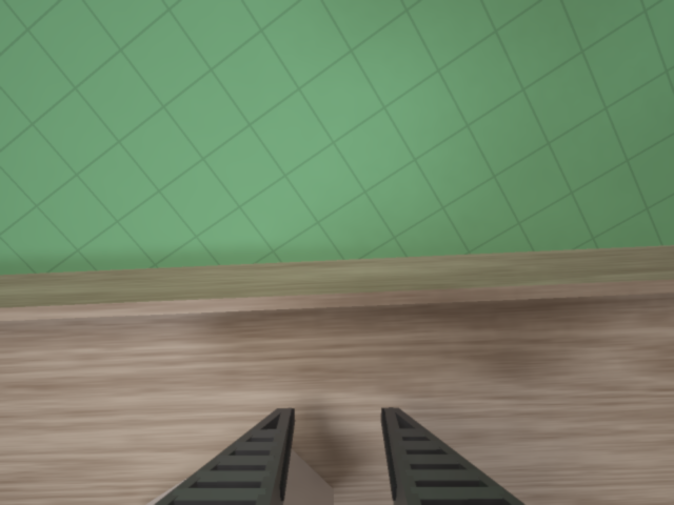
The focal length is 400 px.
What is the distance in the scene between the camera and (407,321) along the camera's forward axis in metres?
0.113

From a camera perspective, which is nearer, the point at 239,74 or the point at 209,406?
the point at 239,74

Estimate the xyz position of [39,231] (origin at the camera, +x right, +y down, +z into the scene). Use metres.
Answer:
(-0.081, -0.006, 0.108)

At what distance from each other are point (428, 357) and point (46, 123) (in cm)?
11.9

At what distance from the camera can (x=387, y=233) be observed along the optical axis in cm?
10.8

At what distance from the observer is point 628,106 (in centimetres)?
9.7

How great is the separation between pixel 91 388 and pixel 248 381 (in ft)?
0.159

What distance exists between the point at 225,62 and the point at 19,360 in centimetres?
10.6

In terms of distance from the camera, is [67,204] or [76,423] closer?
[67,204]

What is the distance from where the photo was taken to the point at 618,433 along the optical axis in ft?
0.415

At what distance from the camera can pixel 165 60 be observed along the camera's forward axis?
3.69 inches

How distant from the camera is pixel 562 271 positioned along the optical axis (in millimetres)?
95

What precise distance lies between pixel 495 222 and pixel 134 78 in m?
0.098

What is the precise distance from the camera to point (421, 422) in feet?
0.411

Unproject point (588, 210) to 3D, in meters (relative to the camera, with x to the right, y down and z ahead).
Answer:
(0.067, -0.011, 0.106)

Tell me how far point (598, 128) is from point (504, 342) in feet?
0.202

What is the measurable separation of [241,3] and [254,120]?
0.025m

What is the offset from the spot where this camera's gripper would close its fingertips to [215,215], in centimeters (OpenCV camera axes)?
(-3.3, -5.3, 0.1)

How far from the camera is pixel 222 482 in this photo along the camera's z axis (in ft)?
0.251

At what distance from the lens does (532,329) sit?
114 mm

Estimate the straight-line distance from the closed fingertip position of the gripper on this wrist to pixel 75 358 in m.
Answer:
0.080

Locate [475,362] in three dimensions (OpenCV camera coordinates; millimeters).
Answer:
(41, 33, 118)
